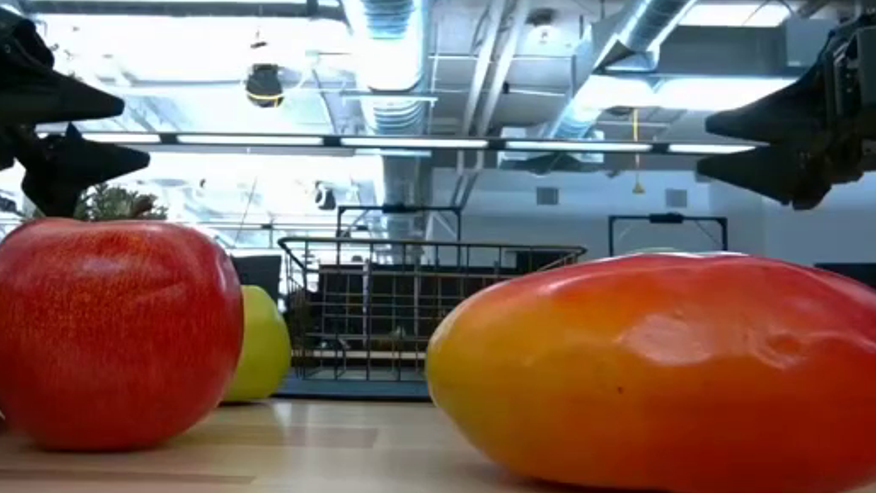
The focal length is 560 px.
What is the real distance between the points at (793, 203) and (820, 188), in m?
0.021
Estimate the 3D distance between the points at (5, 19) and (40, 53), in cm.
3.3
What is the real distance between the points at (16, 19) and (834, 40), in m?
0.587
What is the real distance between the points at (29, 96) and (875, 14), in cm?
55.2
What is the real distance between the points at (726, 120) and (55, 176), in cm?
48.9
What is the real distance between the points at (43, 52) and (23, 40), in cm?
2.1
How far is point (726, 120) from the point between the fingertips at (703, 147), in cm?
4.7
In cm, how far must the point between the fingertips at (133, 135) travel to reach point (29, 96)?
6.4
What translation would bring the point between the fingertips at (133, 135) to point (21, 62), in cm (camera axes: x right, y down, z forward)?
-4.9, -3.3, -4.6
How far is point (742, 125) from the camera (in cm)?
38.5
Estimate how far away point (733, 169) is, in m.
0.463
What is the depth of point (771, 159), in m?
0.457
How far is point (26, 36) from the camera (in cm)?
40.2
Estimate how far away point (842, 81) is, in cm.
34.4
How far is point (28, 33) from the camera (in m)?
0.402
